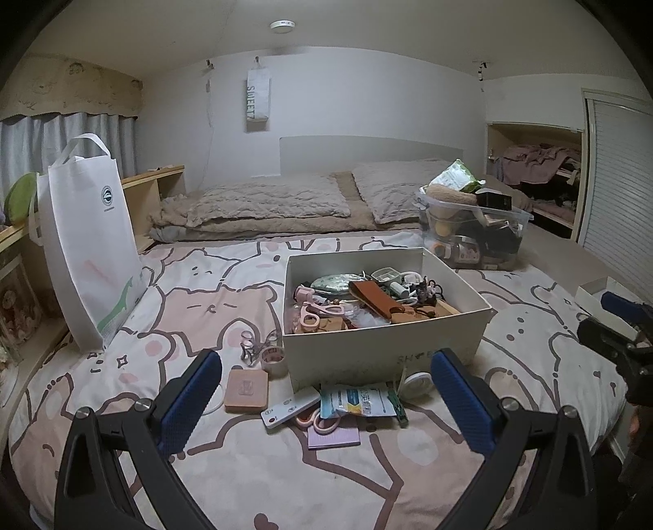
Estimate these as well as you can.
**Depth check: is point (425, 90) in front of point (496, 411) from the camera's point of view?**
No.

**Depth check: is point (129, 281) in front of point (424, 161) from the camera's point of view?**
Yes.

**Depth check: is point (408, 432) in front of point (396, 122) from the camera's point of view?**
Yes.

**For this image, determine the depth of point (398, 395). (Unit: inches) No need to be exact.**
12 inches.

